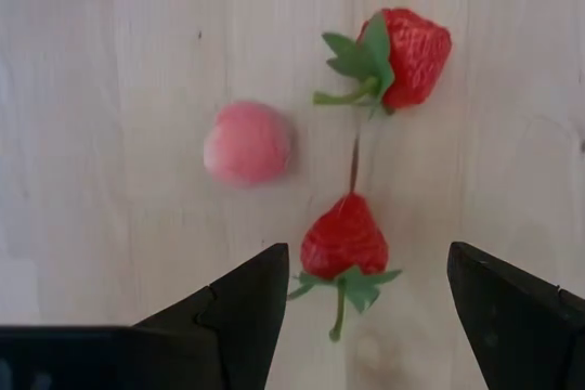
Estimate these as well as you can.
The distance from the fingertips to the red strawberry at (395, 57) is 6.3 centimetres.
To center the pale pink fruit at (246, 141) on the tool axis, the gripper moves 3.6 centimetres left and 3.4 centimetres up.
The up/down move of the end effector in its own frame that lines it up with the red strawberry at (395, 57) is 5.9 centimetres up.
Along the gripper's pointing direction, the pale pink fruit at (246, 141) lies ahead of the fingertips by 1.6 centimetres.
